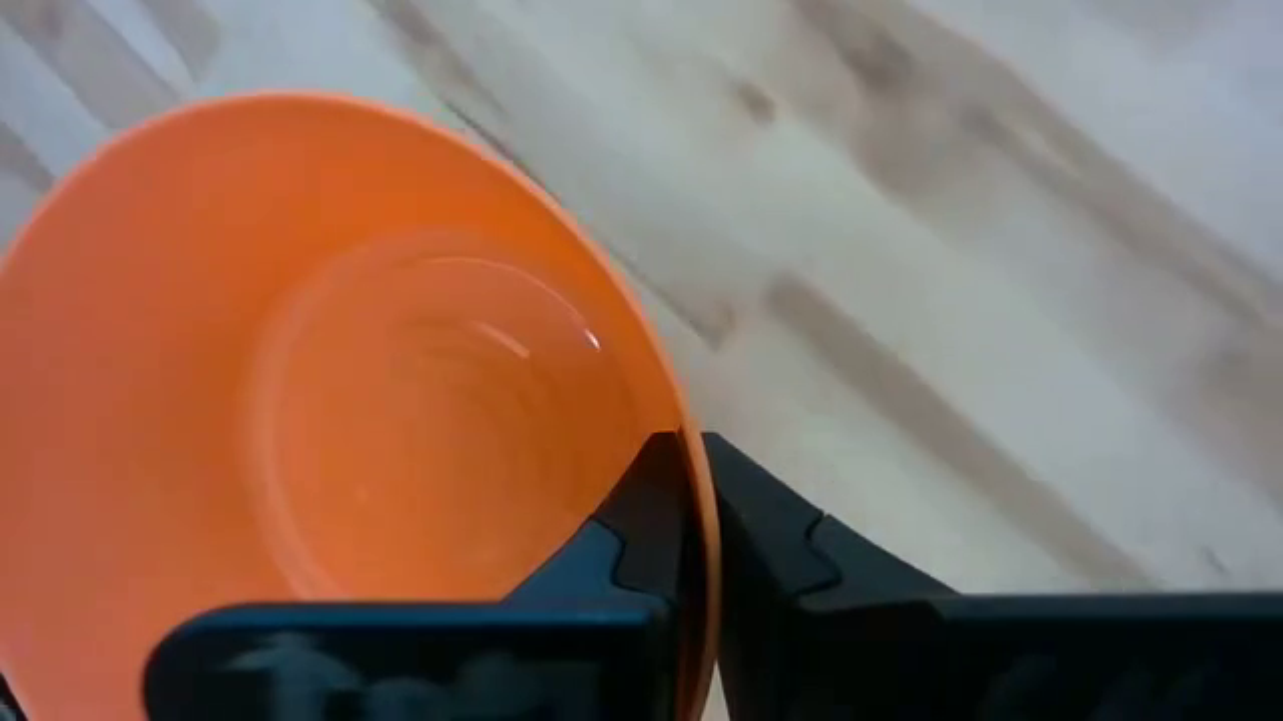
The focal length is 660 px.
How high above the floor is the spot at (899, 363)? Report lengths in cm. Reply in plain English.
Its height is 0.0cm.
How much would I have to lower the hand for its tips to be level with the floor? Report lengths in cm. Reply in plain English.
The tips are 15.7cm up.
